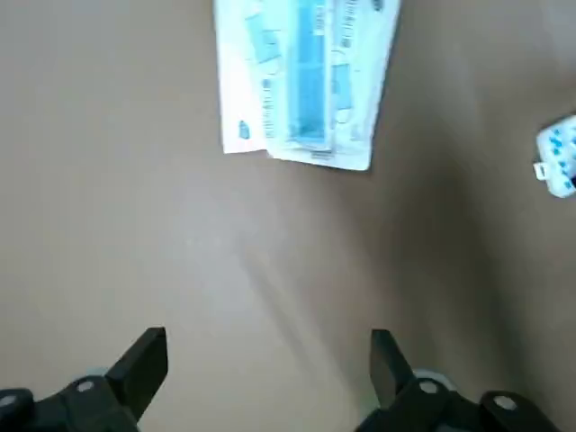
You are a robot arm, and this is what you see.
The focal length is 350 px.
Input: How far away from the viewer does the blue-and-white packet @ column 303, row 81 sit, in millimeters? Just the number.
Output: 455
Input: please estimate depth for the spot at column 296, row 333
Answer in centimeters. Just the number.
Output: 58.5
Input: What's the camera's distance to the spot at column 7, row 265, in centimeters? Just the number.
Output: 51.1
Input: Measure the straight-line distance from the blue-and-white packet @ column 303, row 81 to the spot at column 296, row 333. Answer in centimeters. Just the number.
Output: 39.3
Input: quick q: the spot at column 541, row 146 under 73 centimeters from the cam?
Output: yes
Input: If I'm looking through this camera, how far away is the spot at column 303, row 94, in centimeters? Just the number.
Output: 46.0
